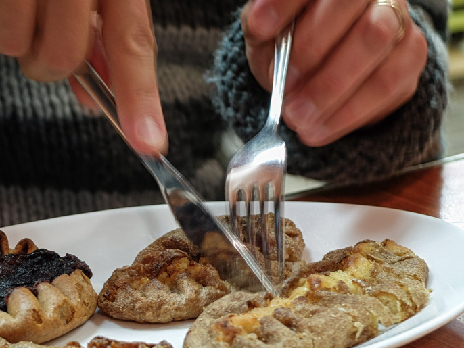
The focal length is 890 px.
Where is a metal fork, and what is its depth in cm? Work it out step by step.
Pixel: (262, 171)
Edge pixels: (266, 271), (292, 21)
Size in pixels = sqrt((292 - 266)^2 + (271 - 21)^2) = 251 px
True size ≈ 10.9 cm
Distance = focal length * true size / size in pixels = 890 * 10.9 / 251 = 38.6 cm
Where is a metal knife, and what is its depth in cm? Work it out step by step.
Pixel: (187, 203)
Edge pixels: (80, 69), (272, 292)
Size in pixels = sqrt((272 - 80)^2 + (292 - 69)^2) = 294 px
True size ≈ 12.8 cm
Distance = focal length * true size / size in pixels = 890 * 12.8 / 294 = 38.7 cm
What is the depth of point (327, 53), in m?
0.45
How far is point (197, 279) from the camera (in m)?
0.38
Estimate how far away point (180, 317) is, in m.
0.36
